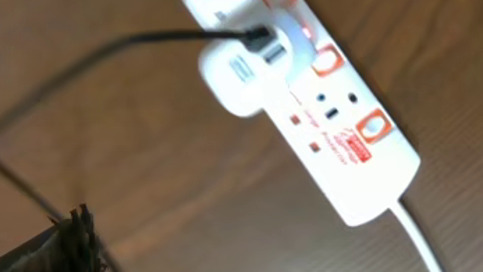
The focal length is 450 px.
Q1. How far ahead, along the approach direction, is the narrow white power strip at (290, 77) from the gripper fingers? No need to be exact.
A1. 0.18 m

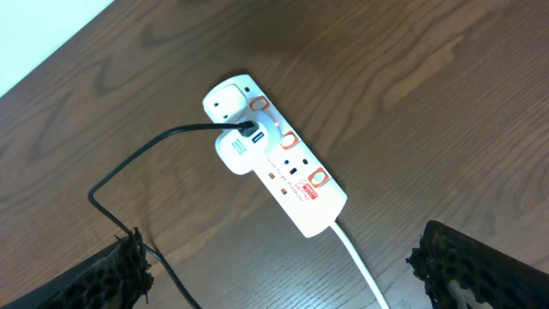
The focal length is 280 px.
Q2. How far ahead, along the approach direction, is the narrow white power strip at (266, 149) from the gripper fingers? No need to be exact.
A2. 0.20 m

